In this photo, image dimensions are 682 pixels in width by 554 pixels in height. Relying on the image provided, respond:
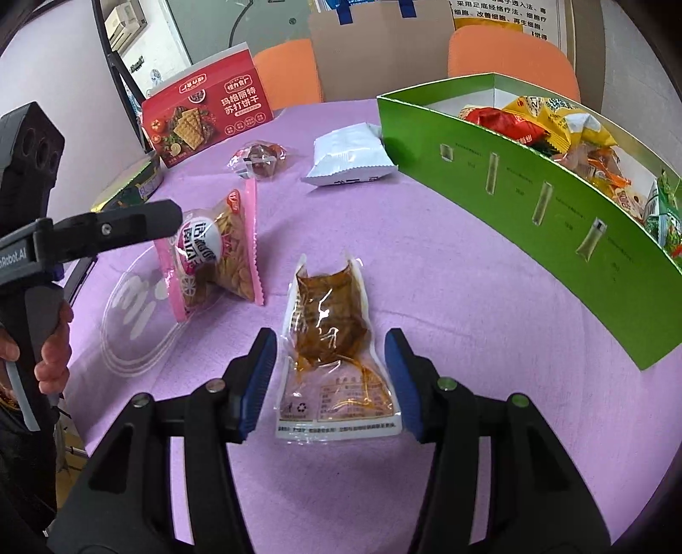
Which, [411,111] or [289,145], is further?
[289,145]

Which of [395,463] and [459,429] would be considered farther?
[395,463]

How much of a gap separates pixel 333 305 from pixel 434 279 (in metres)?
0.063

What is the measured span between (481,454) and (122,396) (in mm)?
231

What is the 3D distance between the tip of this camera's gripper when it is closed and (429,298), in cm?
5.8

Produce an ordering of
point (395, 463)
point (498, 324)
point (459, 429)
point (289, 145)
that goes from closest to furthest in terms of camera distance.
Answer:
point (459, 429), point (395, 463), point (498, 324), point (289, 145)

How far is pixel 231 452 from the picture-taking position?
0.340 ft

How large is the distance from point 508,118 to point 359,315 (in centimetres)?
16.7

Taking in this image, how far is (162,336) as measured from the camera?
16.1 centimetres

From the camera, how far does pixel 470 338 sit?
0.377 ft

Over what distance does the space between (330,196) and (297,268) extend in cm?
7.8

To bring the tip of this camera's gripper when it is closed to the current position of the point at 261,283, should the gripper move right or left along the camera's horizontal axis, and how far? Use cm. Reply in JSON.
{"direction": "left", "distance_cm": 4.6}

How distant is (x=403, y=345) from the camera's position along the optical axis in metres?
0.094

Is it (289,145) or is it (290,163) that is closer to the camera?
(290,163)

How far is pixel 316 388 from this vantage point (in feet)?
0.352

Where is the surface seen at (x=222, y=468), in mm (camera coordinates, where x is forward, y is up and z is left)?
(42, -44, 23)

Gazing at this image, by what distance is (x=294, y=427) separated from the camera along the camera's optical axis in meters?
0.106

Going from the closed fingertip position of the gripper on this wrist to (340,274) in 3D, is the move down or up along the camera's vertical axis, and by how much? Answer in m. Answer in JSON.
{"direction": "up", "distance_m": 0.033}

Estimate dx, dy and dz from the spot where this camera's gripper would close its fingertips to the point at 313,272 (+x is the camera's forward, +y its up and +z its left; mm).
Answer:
(37, 34, 11)

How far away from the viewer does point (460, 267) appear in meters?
0.142

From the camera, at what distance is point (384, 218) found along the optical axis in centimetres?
18.2

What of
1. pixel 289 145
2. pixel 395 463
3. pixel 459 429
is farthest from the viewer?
pixel 289 145

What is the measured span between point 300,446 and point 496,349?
0.106 metres

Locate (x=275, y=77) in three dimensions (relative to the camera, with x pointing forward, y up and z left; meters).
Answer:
(0.717, 0.657, 0.184)

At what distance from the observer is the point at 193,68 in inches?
13.32

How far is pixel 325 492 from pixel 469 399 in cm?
7.8

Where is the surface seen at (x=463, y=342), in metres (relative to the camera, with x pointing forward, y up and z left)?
(0.115, -0.037, -0.067)
